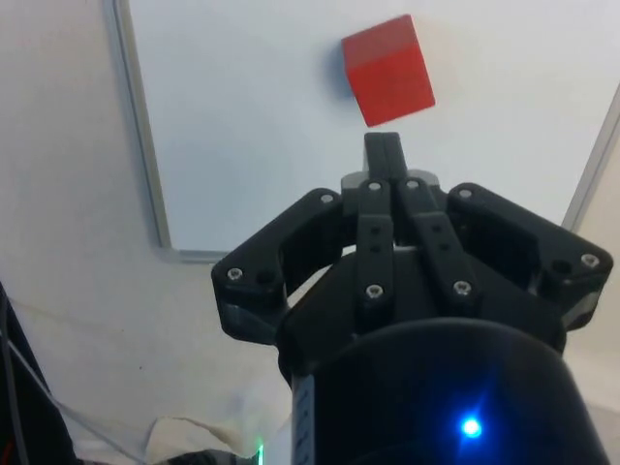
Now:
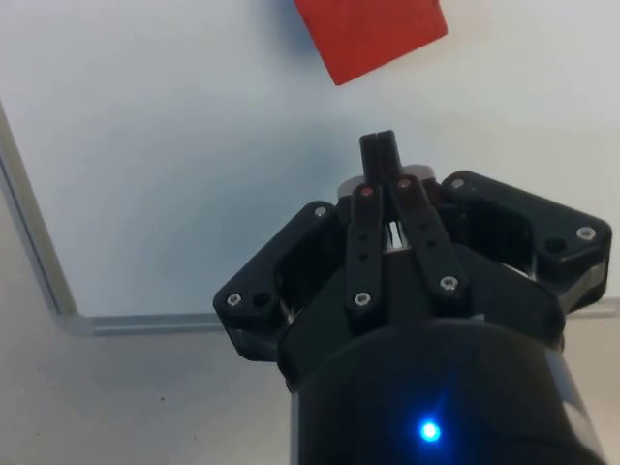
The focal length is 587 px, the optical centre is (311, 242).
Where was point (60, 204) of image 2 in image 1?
[172, 175]
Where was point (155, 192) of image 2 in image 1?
[237, 171]
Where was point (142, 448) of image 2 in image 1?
[198, 345]
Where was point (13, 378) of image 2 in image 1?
[114, 290]
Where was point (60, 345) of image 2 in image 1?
[152, 268]
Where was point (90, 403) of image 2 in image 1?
[166, 310]
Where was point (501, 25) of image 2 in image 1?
[469, 83]
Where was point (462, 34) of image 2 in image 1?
[445, 87]
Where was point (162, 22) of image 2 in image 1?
[259, 70]
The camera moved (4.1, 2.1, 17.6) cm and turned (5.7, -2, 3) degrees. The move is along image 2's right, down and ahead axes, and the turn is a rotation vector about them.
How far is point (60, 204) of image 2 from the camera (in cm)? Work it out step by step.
Same point in image 1: (172, 175)
Lens distortion: small
Corrected for the turn = (172, 175) rotated by (-5.7, 2, -3) degrees = (192, 241)
Parallax in x = 192 - 60 = 132 px
Pixels from centre = 192 - 311 = -119 px
Depth = (focal length * move right - pixels from centre * move ahead) / parallax = (587 * 4.1 - (-119) * 17.6) / 132 = (2406.7 - (-2094.4)) / 132 = 4501.1 / 132 = 34.1 cm
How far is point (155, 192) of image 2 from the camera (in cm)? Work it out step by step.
Same point in image 1: (237, 171)
Lens distortion: small
Corrected for the turn = (237, 171) rotated by (-5.7, 2, -3) degrees = (256, 233)
Parallax in x = 256 - 155 = 101 px
Pixels from centre = 256 - 311 = -55 px
Depth = (focal length * move right - pixels from centre * move ahead) / parallax = (587 * 4.1 - (-55) * 17.6) / 101 = (2406.7 - (-968)) / 101 = 3374.7 / 101 = 33.4 cm
